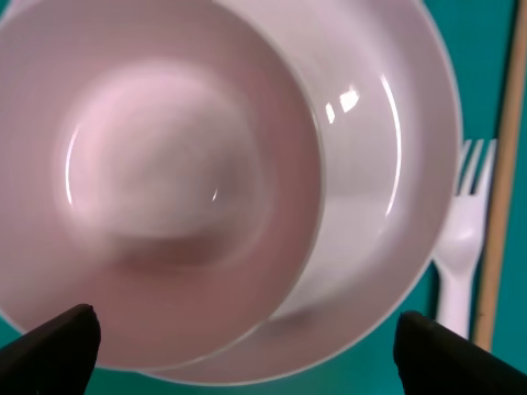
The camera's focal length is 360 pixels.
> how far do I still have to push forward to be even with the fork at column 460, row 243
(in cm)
Around 5.5 centimetres forward.
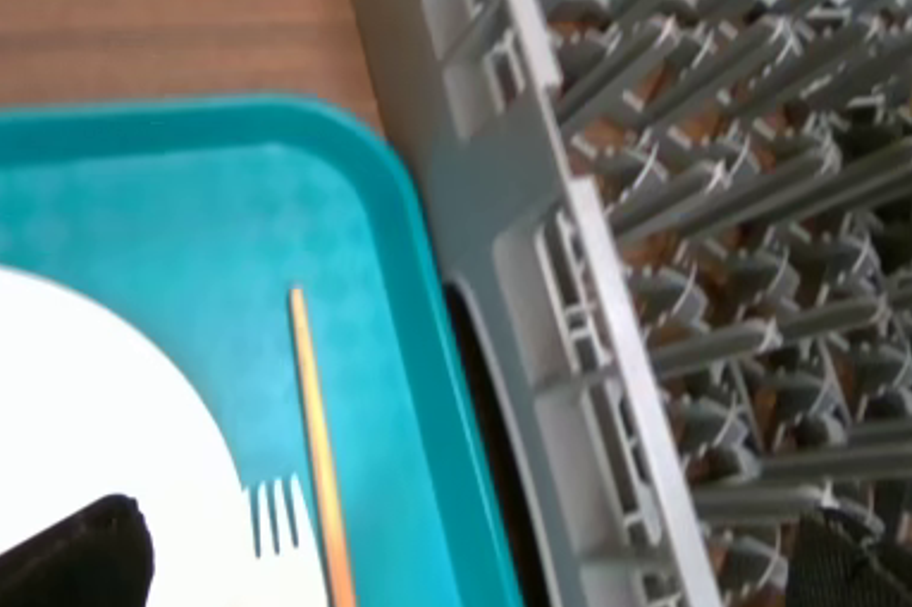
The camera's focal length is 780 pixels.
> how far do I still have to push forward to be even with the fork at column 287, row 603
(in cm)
Around 9.9 centimetres forward.
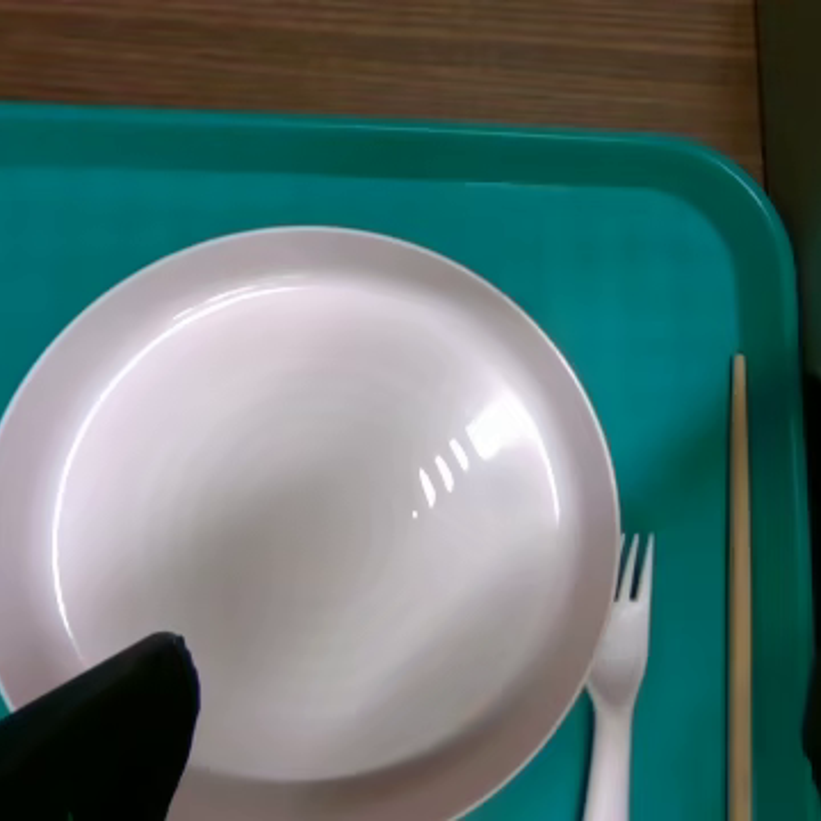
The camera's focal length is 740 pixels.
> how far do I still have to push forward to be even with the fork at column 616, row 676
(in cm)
Around 10.7 centimetres forward.
